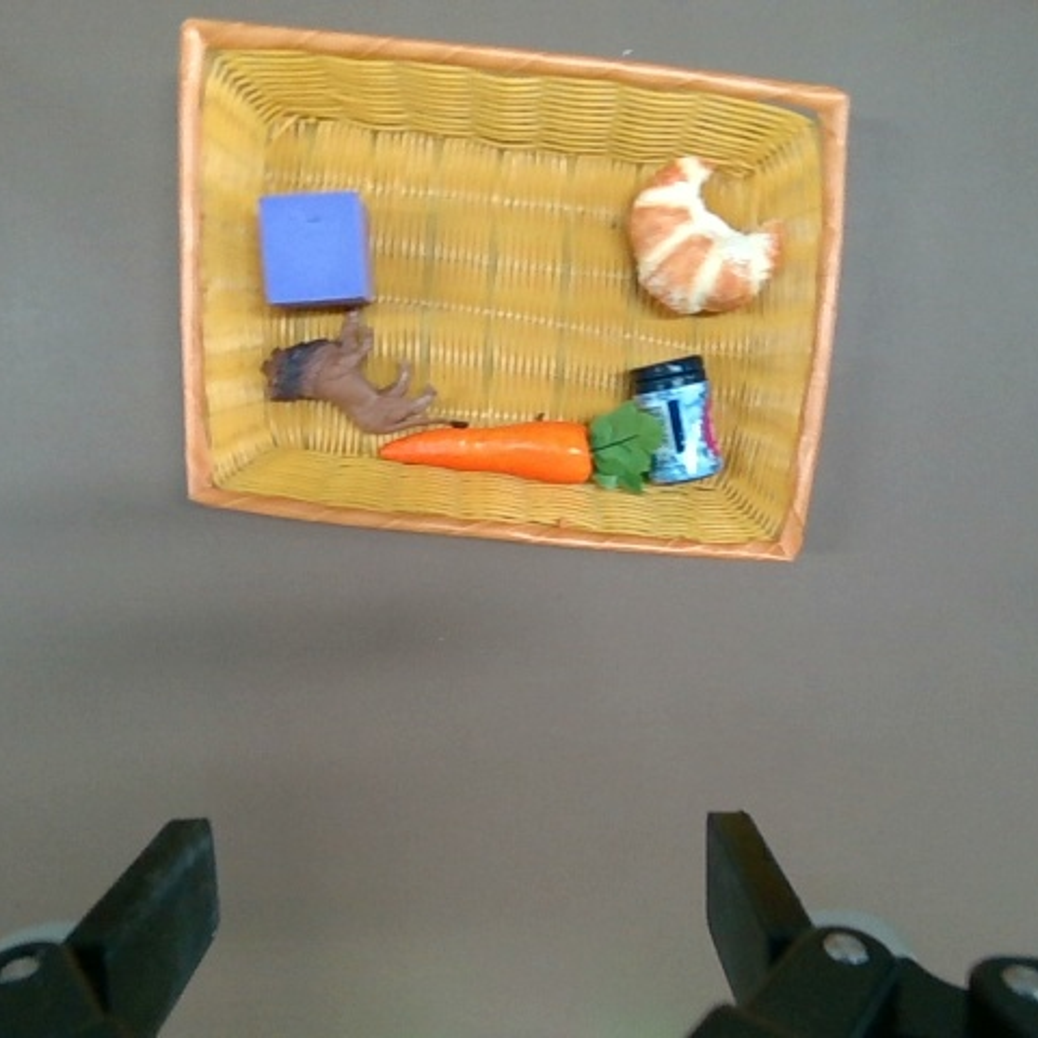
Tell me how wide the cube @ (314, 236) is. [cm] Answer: About 6.3 centimeters
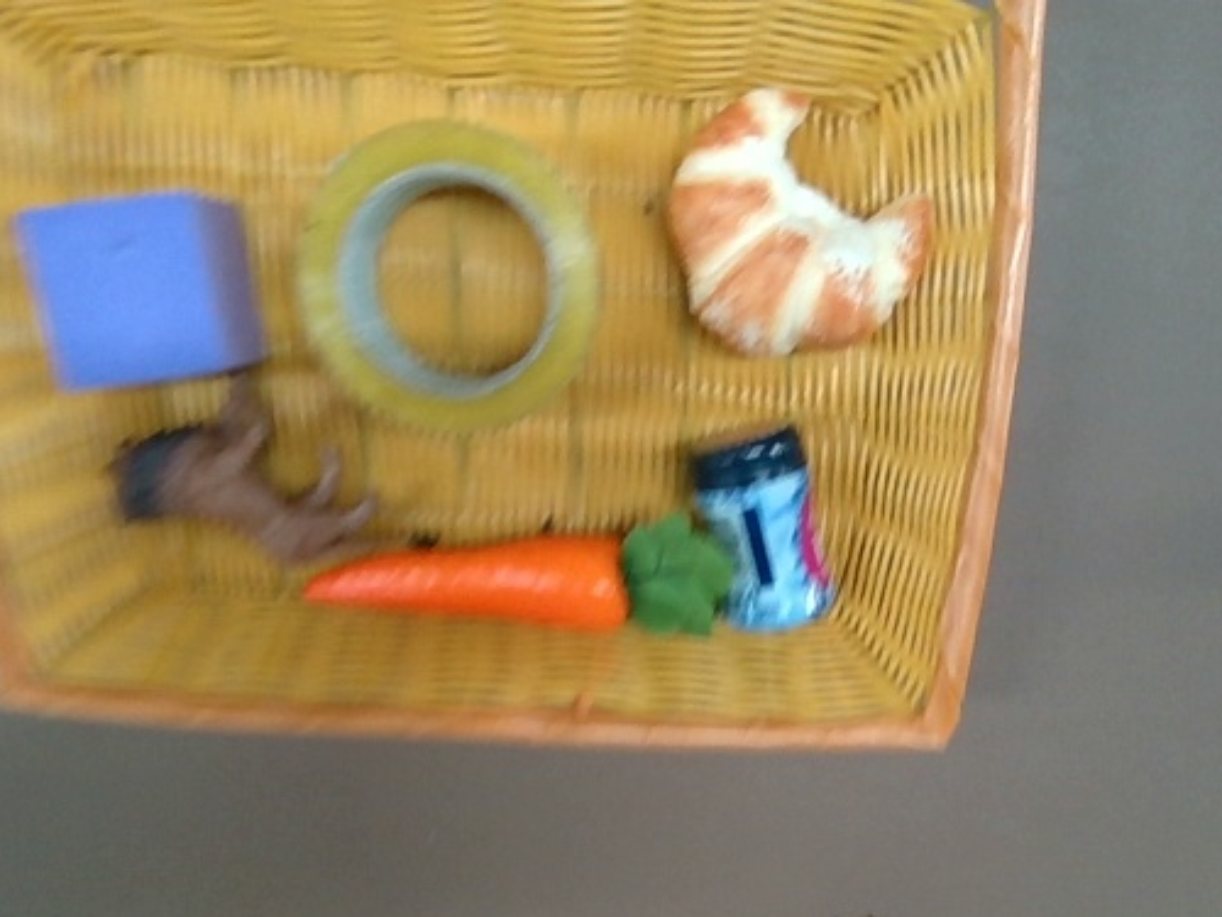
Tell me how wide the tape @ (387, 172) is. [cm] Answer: About 11.0 centimeters
